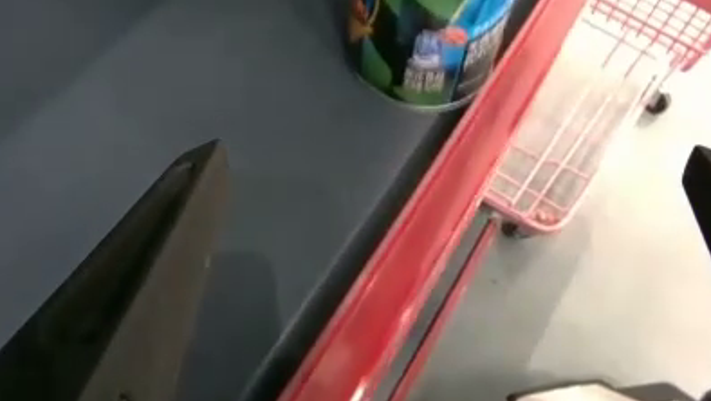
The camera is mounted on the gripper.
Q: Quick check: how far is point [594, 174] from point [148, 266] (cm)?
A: 131.2 cm
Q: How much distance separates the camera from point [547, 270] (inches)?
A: 49.2 in
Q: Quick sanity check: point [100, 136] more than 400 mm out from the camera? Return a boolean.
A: false
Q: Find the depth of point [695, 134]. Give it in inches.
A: 54.2 in
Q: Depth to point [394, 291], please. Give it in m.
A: 0.226 m
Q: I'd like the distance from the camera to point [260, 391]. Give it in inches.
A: 7.9 in
